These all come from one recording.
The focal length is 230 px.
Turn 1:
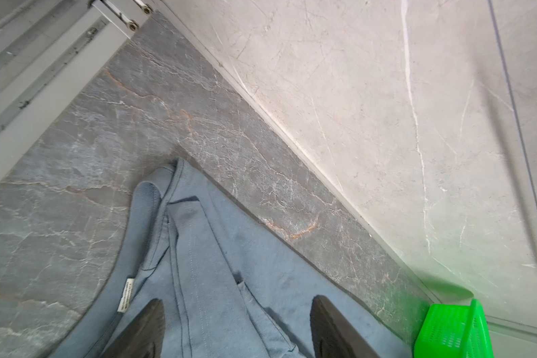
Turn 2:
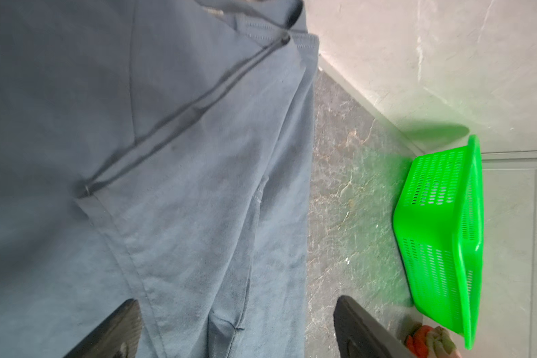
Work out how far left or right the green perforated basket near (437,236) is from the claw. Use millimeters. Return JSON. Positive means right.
{"right_mm": 316}
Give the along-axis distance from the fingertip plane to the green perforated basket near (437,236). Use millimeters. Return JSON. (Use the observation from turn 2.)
{"value_mm": 218}
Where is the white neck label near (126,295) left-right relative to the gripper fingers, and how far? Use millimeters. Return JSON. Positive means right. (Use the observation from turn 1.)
{"right_mm": -98}
